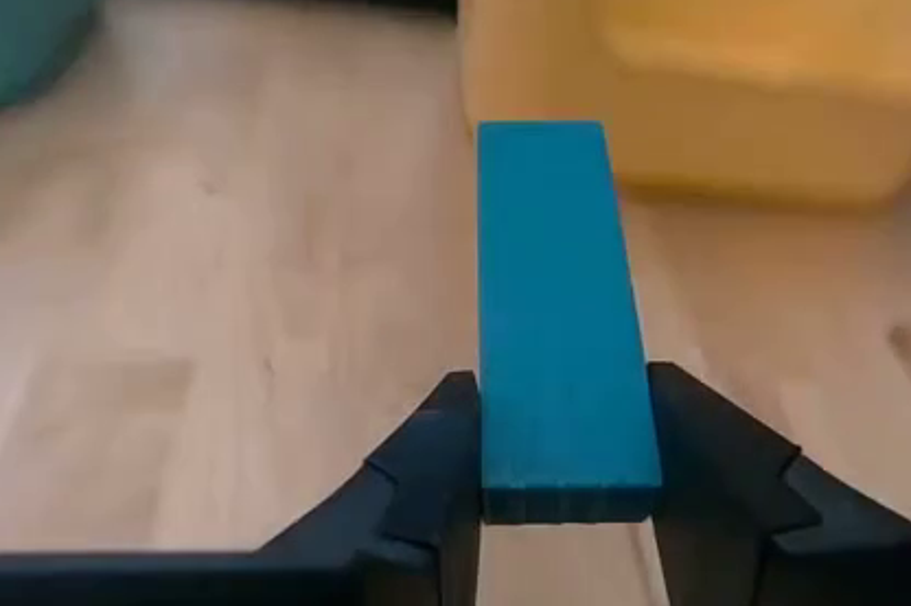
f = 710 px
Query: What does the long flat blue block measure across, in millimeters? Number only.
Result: 22
